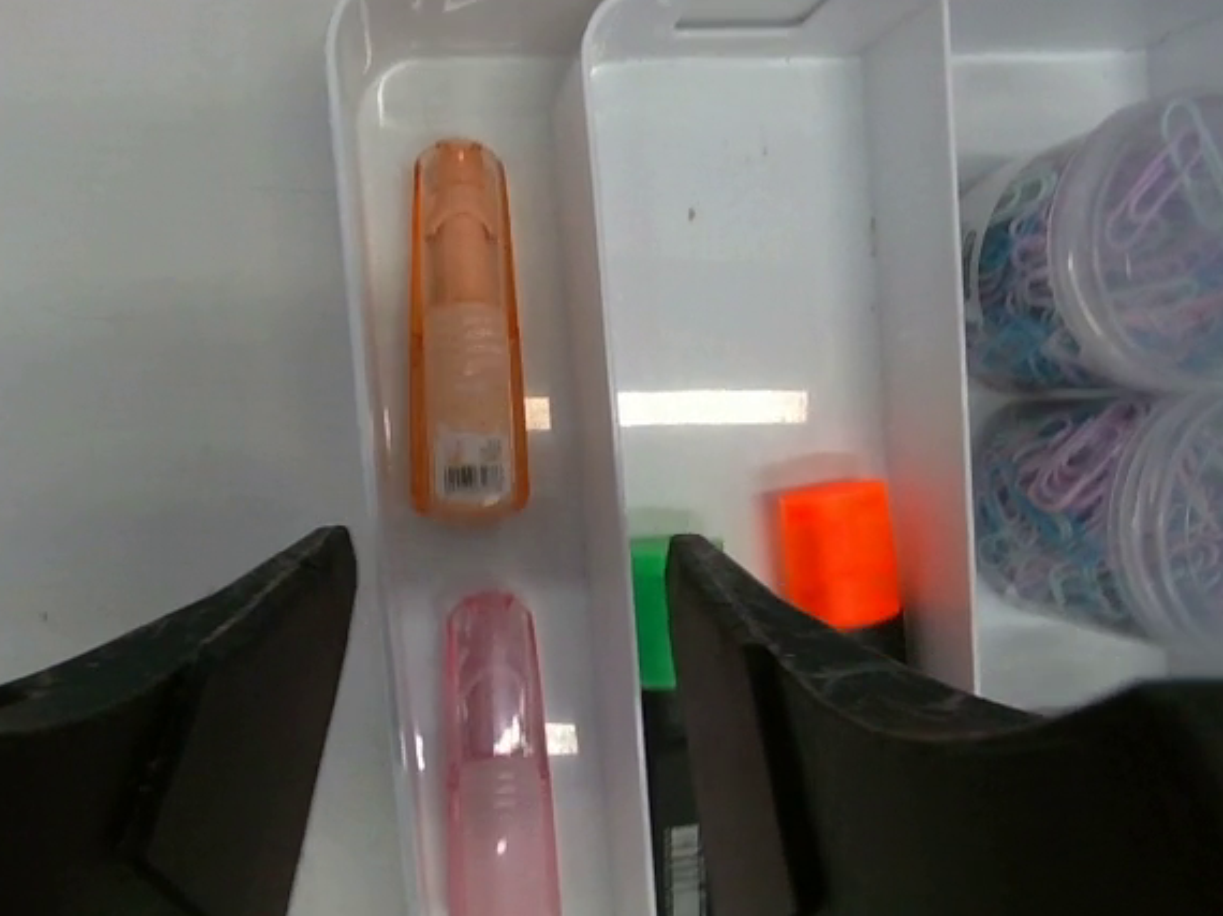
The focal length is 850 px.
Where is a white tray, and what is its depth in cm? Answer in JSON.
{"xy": [363, 256], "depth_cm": 18.9}
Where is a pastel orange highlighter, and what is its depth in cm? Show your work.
Pixel: (464, 333)
Opposite edges: (468, 140), (468, 518)
Apparent span = 518 − 140 = 378 px
True span ≈ 8.4 cm
Depth = focal length × true span / apparent span = 850 × 8.4 / 378 = 18.9 cm
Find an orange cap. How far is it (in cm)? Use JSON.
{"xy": [837, 552], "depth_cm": 19.6}
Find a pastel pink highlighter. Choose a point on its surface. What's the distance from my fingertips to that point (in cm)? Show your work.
Where the fingertips would meet: at (506, 551), depth ≈ 14.9 cm
Pastel pink highlighter: at (503, 803), depth ≈ 19.5 cm
Ahead = object depth − fingertip depth = 19.5 − 14.9 = 4.6 cm
Right of the fingertips ≈ -0.3 cm
Down from the fingertips ≈ 6.4 cm
Distance = √(ahead² + right² + down²) = √(4.6² + (-0.3)² + 6.4²) = 7.9 cm
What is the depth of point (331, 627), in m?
0.138
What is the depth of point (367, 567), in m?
0.199
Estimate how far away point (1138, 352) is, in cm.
16.9
